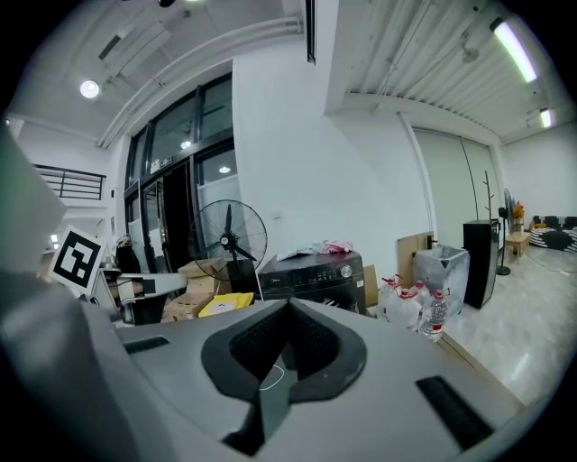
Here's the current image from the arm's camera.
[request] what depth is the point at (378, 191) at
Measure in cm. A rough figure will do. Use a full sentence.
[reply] The point at (378, 191) appears at a camera distance of 132 centimeters.
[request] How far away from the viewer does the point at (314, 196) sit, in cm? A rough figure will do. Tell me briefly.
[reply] The point at (314, 196) is at a depth of 140 centimeters.
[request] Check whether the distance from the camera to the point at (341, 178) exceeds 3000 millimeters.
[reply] Nope
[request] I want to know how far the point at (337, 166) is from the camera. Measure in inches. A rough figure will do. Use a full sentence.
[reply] From the lens, the point at (337, 166) is about 53 inches away.
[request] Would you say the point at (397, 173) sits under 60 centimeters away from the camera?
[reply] Nope
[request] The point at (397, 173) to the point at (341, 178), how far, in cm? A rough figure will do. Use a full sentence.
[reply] In the real scene, the point at (397, 173) and the point at (341, 178) are separated by 72 centimeters, point to point.
